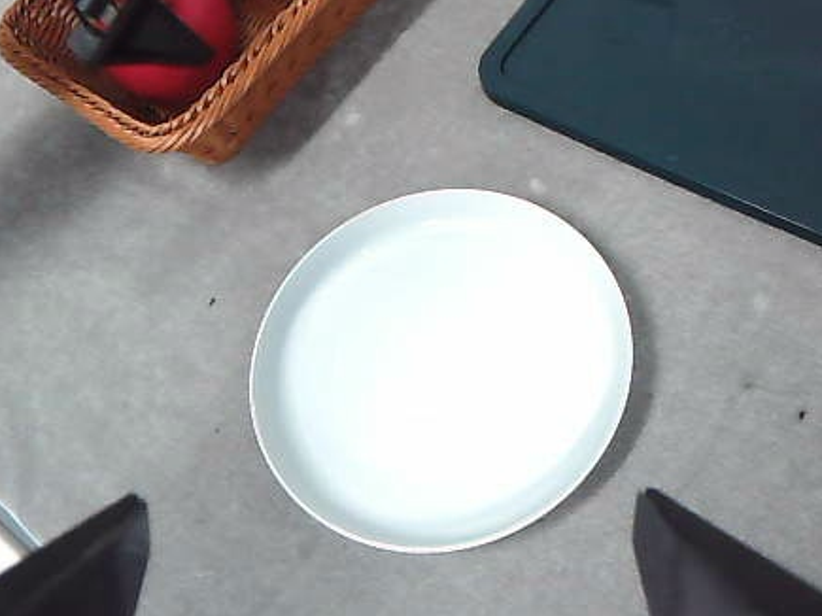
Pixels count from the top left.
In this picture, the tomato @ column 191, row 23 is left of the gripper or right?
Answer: left
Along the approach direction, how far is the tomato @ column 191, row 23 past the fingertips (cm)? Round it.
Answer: 40 cm
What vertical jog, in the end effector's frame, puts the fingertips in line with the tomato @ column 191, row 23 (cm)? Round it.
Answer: up: 5 cm
